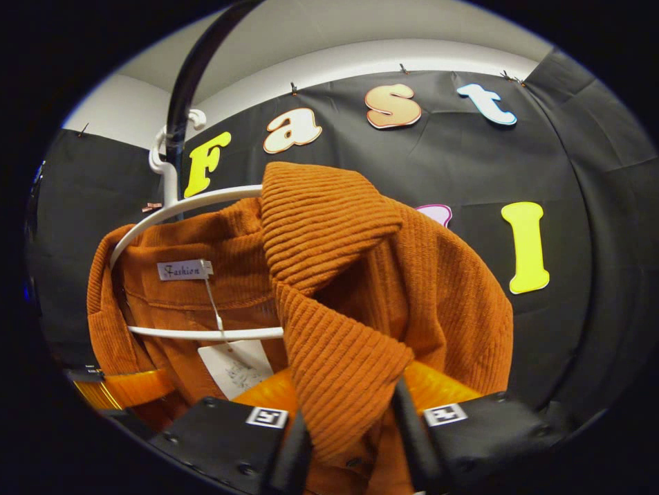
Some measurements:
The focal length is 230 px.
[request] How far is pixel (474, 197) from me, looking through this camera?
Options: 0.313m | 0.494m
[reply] 0.494m
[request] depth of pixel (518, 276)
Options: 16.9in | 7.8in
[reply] 16.9in
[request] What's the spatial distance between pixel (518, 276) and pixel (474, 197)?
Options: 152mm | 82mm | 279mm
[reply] 279mm
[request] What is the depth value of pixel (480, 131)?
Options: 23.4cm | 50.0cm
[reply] 50.0cm
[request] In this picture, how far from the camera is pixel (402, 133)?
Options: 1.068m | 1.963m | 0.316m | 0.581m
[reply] 0.581m
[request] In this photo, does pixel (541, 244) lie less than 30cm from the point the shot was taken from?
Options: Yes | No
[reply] No
